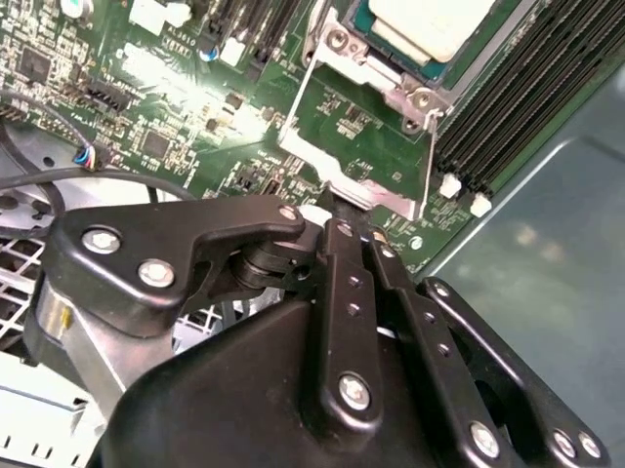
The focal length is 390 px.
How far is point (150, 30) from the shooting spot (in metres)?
0.16

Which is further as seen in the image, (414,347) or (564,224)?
(564,224)

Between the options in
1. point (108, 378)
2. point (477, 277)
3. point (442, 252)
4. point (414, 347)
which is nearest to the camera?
point (108, 378)

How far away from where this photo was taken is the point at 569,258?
158mm

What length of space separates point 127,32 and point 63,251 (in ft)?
0.44

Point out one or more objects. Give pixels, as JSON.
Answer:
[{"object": "thin silver metal cpu cover", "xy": [391, 200]}]

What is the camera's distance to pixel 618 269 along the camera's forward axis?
151mm

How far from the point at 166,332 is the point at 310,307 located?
0.03 m

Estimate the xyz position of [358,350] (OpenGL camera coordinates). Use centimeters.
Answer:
(0.9, -2.2, -7.2)

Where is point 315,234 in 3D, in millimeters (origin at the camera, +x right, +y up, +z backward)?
(2, -1, -126)

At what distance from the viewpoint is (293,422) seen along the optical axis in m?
0.06

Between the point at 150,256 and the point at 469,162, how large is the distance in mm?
165

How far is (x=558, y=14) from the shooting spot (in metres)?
0.16

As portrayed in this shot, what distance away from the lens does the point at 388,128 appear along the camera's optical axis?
18.6 centimetres

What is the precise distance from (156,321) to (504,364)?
0.278ft

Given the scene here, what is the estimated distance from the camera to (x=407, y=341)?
88 mm

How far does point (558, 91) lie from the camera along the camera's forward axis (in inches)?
6.87

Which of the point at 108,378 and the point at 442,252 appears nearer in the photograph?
the point at 108,378
